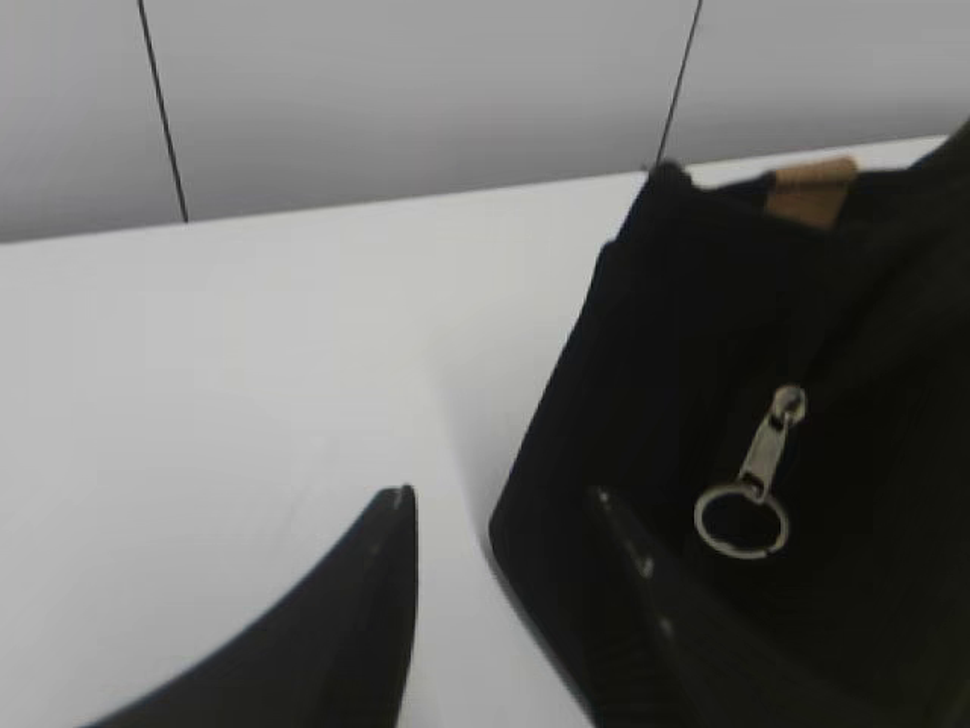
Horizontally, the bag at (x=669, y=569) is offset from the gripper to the right.
